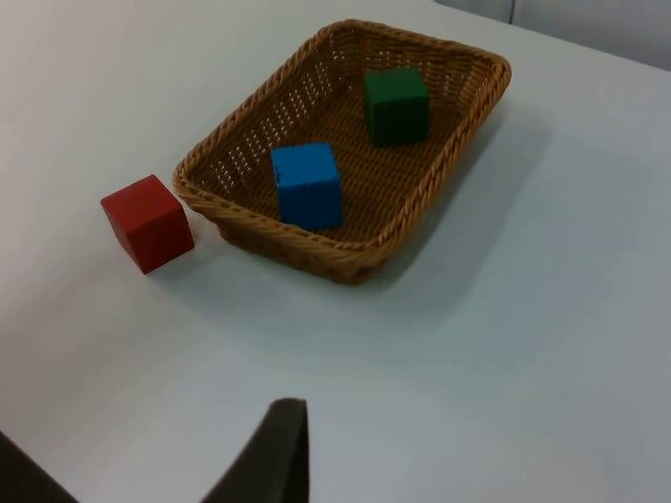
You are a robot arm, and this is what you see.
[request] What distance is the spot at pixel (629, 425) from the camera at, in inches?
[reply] 16.3
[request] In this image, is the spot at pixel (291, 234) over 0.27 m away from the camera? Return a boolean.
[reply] true
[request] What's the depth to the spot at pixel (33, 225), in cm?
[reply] 56.5
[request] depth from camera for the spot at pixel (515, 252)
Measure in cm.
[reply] 51.8
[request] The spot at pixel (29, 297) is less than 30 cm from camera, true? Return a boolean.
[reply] false
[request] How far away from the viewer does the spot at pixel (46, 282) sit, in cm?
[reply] 52.0
